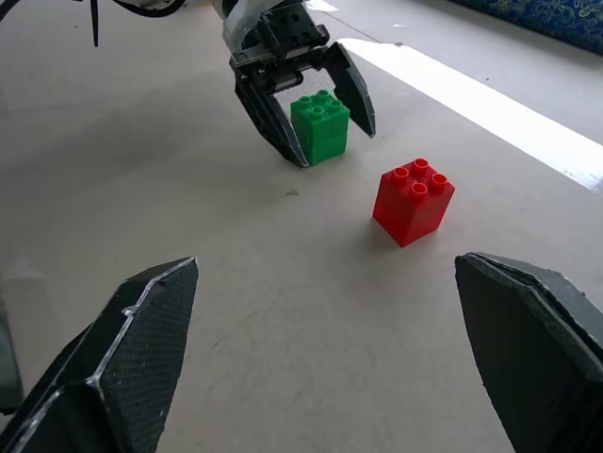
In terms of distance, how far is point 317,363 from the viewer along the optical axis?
17.8 cm

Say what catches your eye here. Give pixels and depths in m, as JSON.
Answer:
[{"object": "pale strip", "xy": [472, 103], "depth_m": 0.319}, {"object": "red cube", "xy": [413, 199], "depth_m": 0.198}, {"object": "green cube", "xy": [320, 125], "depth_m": 0.244}]

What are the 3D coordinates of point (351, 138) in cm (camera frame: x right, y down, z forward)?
(4.2, -6.9, 28.6)

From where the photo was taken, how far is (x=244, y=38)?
25.0 centimetres

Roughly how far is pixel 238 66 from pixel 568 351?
0.776 feet

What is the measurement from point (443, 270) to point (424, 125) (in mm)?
137

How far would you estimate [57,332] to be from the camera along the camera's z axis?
189mm

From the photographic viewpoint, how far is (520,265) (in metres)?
0.08

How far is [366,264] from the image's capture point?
0.21 metres

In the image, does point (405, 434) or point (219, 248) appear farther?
point (219, 248)

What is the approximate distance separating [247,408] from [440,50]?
391mm

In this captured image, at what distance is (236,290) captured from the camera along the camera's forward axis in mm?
203

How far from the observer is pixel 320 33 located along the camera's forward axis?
250mm

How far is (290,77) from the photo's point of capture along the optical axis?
26.5cm

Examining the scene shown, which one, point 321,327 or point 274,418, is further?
point 321,327

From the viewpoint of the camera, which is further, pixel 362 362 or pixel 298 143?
pixel 298 143

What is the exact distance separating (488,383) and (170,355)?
0.236 ft

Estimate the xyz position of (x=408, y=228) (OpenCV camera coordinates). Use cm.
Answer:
(6.3, 0.1, 21.0)
